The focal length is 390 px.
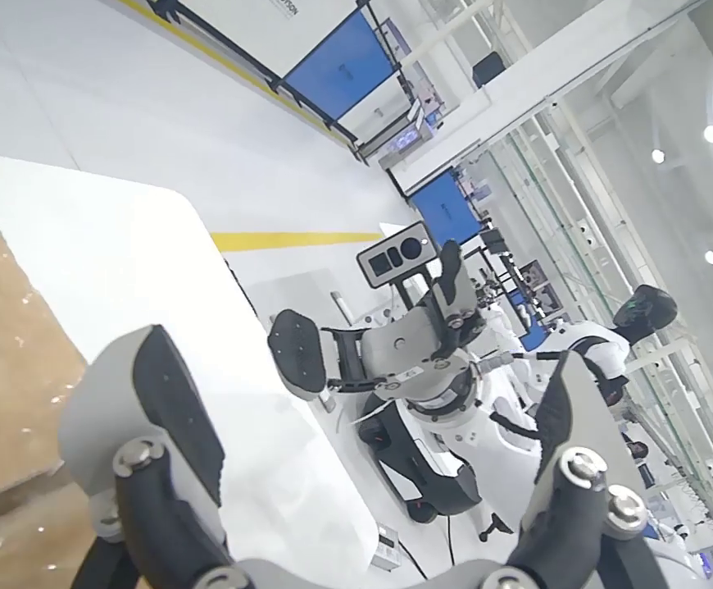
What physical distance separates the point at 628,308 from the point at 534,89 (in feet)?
12.980

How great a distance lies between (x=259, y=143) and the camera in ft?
9.218

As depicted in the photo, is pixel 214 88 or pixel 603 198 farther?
pixel 603 198

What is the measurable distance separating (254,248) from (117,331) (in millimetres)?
1764

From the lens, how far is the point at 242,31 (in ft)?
9.924

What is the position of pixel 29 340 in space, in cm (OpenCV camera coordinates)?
(-13.7, 1.9, 16.0)

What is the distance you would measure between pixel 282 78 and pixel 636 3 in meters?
3.540

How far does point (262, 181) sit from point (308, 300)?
0.836 m

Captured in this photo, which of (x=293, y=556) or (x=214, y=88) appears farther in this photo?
(x=214, y=88)

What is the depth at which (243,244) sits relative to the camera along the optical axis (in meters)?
2.024

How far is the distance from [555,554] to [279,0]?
11.986 ft

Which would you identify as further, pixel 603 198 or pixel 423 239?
pixel 603 198

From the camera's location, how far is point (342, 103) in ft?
14.927

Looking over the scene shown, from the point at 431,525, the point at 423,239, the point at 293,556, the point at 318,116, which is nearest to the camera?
the point at 423,239

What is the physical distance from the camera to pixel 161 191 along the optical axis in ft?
1.880

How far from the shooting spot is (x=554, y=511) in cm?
6.7

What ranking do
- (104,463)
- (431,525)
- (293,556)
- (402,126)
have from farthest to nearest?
1. (402,126)
2. (431,525)
3. (293,556)
4. (104,463)

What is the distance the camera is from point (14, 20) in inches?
55.20

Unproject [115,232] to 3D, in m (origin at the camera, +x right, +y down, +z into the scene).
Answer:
(-0.278, -0.071, 0.457)

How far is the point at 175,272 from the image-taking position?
50.4cm

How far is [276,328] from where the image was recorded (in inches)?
9.82

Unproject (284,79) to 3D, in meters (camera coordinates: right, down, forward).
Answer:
(-0.647, -1.920, 3.693)

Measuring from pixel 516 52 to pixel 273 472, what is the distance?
649.0 centimetres
